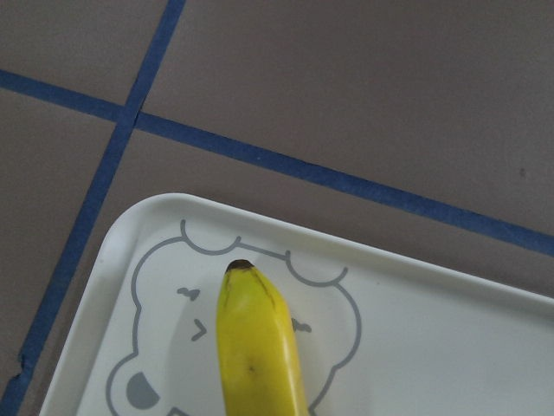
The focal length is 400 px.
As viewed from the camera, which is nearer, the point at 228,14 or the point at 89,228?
the point at 89,228

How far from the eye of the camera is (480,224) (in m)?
0.200

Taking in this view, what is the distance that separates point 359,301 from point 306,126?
0.092 m

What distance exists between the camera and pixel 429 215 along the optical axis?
7.91 inches

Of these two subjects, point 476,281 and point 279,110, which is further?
point 279,110

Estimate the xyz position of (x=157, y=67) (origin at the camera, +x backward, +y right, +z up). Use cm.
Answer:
(-22.0, -6.6, 7.8)

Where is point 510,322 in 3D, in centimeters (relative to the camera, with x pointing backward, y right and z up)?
(-18.9, 11.0, -5.3)

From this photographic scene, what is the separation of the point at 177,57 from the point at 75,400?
179mm

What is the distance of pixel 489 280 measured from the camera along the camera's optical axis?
0.637 feet

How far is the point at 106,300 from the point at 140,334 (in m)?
0.023

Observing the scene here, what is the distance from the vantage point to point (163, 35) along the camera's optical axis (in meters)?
0.223

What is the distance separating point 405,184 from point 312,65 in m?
0.081

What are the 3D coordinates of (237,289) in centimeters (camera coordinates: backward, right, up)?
(-16.5, -1.6, -3.3)

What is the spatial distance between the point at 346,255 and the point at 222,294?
0.063 m

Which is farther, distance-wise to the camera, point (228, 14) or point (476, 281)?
point (228, 14)

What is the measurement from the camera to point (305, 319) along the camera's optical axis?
0.628 feet

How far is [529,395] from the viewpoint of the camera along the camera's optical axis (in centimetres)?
18.3

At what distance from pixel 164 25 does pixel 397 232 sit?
169 millimetres

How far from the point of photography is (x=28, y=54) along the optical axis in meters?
0.223

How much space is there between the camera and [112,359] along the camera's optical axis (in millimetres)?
189

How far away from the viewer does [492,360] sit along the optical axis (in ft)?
0.611
